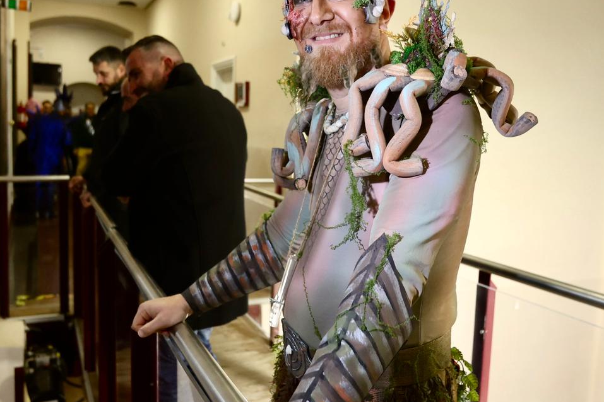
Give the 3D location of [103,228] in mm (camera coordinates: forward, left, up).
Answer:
(2319, 758, -105)

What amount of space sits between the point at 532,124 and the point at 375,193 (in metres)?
0.32

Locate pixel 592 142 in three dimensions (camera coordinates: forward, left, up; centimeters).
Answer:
(385, -192, 39)

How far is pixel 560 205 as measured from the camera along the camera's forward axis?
382cm

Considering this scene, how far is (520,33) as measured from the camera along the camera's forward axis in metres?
3.51

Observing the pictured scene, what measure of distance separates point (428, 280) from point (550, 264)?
123 inches

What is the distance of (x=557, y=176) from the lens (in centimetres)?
378

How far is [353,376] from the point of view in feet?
2.95

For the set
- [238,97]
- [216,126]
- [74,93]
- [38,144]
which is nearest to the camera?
[216,126]

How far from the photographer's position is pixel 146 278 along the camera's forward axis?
4.84ft

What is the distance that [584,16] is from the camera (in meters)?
3.68

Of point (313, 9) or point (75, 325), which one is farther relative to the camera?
point (75, 325)

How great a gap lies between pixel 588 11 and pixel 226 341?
3.00 metres

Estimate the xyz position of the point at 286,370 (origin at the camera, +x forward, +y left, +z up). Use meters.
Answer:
(1.28, 0.03, -0.36)

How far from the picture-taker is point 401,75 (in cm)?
106

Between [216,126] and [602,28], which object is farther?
[602,28]

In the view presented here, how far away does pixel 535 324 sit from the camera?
2404 mm

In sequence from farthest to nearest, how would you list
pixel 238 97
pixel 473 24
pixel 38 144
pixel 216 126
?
pixel 38 144 → pixel 238 97 → pixel 473 24 → pixel 216 126

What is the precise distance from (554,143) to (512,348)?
183 centimetres

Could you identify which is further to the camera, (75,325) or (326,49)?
(75,325)

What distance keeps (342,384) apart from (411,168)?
360mm

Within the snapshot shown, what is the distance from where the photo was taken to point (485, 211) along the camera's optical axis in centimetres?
357

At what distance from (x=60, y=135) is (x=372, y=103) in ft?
16.8
